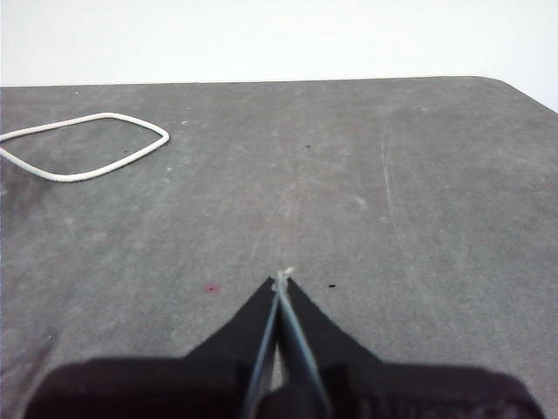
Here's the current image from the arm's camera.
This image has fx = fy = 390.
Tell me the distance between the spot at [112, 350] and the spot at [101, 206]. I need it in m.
0.174
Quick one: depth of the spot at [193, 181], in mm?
418
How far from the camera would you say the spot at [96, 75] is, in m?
0.701
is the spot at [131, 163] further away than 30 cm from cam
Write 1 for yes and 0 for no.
1
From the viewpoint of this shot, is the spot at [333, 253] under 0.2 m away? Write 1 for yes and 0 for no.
0
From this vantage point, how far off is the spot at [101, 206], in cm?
37.8
